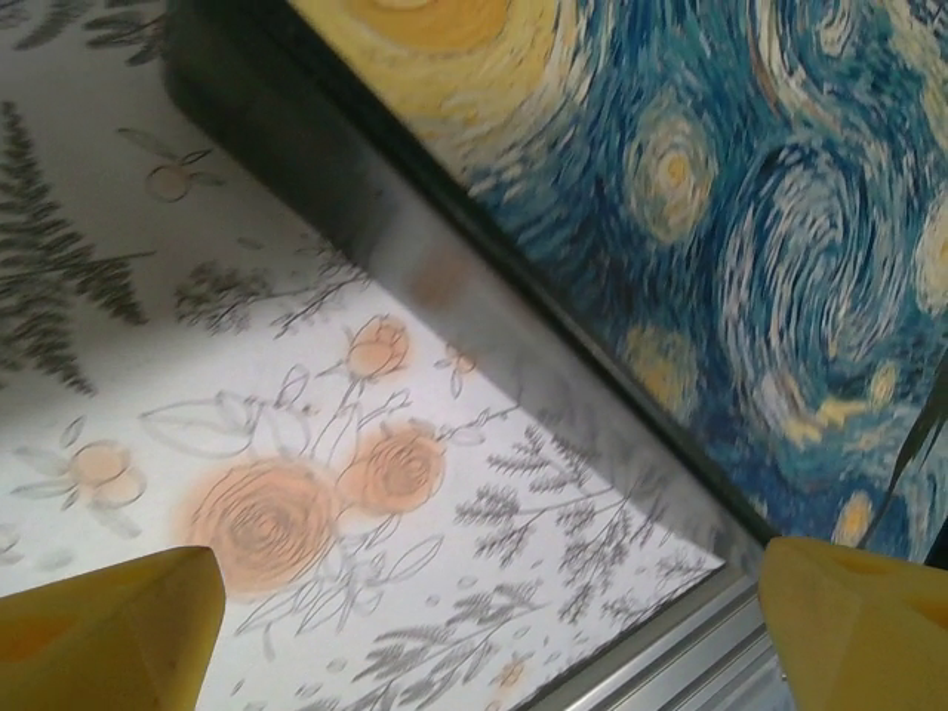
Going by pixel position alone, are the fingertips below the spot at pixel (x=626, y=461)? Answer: yes
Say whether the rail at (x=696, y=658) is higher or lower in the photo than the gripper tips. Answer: lower
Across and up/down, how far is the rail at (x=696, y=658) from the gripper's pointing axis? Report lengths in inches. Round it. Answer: 4 to the right; 7 down
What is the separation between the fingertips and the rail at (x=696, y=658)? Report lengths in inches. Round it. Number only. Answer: 9
